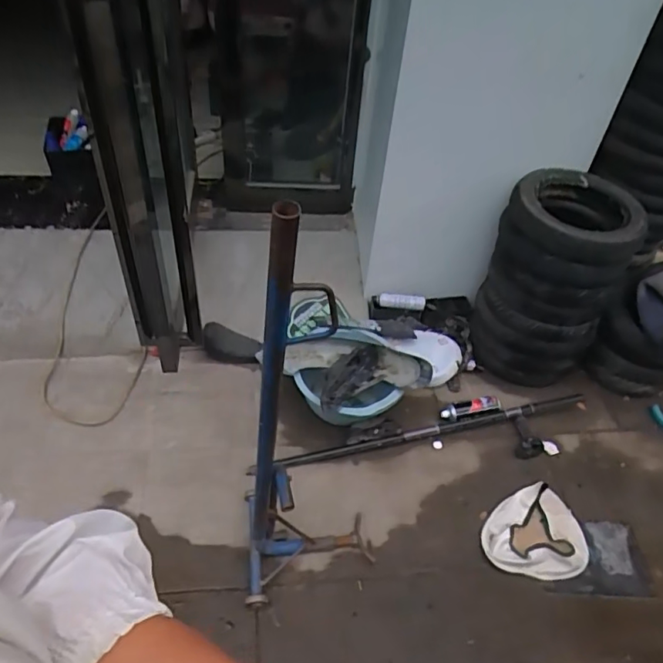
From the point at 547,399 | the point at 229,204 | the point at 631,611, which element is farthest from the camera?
the point at 229,204

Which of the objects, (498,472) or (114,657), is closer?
(114,657)

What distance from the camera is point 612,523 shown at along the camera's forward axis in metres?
1.55

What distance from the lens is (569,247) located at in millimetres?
1493

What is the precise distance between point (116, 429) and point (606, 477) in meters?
1.52

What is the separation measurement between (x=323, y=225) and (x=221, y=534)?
1.35m

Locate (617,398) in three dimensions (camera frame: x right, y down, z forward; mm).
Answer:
(1025, 242, 1923)

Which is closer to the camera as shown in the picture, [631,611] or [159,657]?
[159,657]

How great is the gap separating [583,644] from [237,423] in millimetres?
1087

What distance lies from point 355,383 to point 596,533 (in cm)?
80.1

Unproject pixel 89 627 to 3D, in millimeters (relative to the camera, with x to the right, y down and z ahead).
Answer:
(-119, 146, 265)

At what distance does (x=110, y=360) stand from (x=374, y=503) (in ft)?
3.20

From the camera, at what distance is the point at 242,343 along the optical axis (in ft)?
6.05

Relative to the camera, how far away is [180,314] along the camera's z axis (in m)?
1.71

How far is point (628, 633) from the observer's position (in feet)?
4.39

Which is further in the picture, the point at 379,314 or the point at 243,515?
the point at 379,314

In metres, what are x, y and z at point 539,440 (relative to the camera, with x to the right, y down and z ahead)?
(0.668, 0.351, 1.722)

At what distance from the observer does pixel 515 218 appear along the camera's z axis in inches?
64.81

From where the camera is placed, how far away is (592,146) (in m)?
2.18

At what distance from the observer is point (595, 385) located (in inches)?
75.10

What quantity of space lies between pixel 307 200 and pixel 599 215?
3.797ft

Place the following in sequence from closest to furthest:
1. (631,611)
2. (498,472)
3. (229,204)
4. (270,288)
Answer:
(270,288) → (631,611) → (498,472) → (229,204)

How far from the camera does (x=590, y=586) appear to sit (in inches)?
55.68
